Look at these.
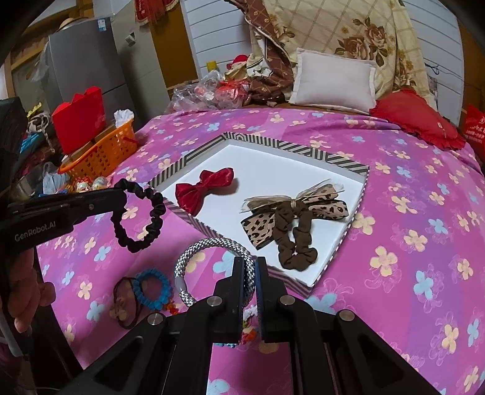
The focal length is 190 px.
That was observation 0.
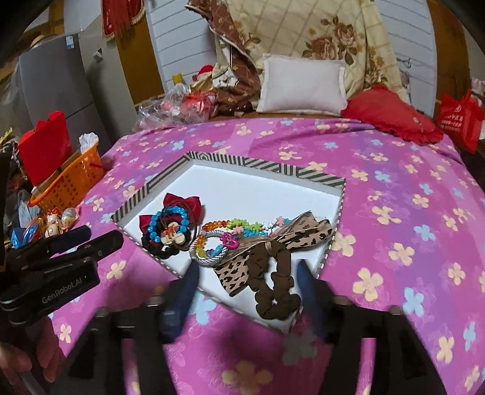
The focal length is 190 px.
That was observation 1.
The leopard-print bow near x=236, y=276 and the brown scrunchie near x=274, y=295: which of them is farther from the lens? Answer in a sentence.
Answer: The more distant is the leopard-print bow.
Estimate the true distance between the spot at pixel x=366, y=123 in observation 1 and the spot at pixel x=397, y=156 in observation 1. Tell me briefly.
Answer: Approximately 20.0 cm.
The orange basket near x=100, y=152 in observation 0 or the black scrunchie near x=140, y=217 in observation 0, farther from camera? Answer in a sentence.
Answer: The orange basket sits farther back.
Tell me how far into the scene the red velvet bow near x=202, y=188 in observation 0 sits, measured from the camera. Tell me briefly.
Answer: 31.4 cm, roughly.
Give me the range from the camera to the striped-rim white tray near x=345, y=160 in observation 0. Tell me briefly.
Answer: Estimated at 28.1 cm.
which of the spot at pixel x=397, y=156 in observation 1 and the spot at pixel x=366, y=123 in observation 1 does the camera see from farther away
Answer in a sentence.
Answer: The spot at pixel x=366, y=123 in observation 1 is further away.
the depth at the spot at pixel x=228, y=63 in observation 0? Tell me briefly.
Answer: About 100.4 cm from the camera.
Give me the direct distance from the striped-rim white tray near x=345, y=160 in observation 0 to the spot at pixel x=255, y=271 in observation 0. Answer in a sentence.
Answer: It comes to 26.2 cm.
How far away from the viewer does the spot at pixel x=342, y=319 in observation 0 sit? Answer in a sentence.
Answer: I'd estimate 5.8 cm.
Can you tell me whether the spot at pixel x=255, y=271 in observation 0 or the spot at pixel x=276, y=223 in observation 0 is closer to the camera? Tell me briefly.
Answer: The spot at pixel x=255, y=271 in observation 0.
